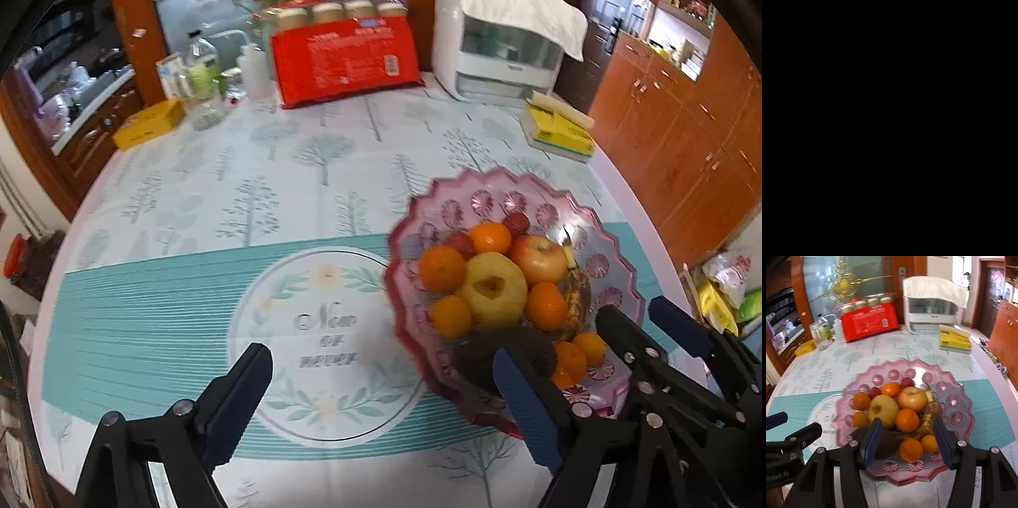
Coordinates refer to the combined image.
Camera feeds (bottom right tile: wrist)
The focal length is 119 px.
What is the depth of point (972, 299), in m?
2.04
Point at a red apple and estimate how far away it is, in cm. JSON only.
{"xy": [913, 399], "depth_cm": 23.2}
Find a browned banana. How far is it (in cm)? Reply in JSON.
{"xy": [929, 423], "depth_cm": 21.5}
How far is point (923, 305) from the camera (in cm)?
43.2
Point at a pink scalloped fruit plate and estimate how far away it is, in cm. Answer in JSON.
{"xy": [957, 391], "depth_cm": 24.1}
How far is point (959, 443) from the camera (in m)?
0.07
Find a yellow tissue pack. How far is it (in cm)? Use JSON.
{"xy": [955, 341], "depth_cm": 40.9}
